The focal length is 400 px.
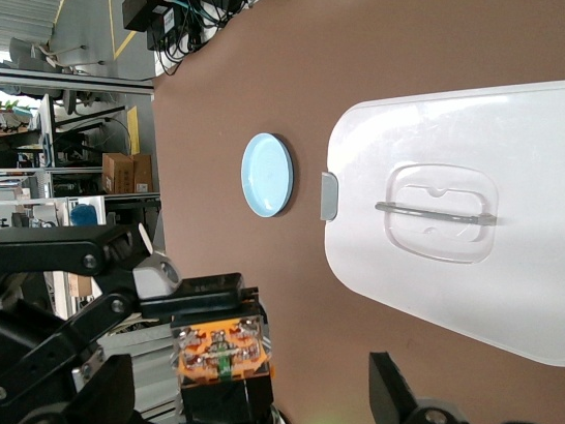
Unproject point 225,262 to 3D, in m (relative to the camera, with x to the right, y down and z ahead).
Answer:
(-0.159, 0.139, 1.108)

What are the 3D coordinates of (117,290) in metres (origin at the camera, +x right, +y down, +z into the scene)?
(-0.060, 0.028, 0.144)

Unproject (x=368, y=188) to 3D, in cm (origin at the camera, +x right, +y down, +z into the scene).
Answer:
(10.3, -2.8, 47.9)

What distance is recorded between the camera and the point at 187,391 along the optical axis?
142mm

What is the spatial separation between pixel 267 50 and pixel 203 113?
336 millimetres

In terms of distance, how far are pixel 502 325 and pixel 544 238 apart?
0.090 m

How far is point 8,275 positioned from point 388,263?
390 millimetres

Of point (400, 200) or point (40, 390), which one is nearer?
point (40, 390)

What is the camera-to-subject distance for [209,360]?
0.141 m

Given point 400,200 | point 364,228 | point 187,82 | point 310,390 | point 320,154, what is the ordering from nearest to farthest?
1. point 400,200
2. point 364,228
3. point 320,154
4. point 310,390
5. point 187,82

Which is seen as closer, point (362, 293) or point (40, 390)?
point (40, 390)

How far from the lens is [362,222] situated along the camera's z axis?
1.605 feet

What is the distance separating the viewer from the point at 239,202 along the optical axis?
3.345 feet

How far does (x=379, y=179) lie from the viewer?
466 mm

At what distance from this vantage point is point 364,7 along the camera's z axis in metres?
0.654

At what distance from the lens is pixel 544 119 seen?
326mm

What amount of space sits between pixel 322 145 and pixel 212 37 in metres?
0.523

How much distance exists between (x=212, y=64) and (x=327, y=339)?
0.761m

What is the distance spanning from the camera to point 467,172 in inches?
15.08

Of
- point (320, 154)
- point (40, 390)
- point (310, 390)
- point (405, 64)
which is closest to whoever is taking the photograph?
point (40, 390)

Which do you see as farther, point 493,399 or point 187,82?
point 187,82

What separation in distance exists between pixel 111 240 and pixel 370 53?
608 millimetres

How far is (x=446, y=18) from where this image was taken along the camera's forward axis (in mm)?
544
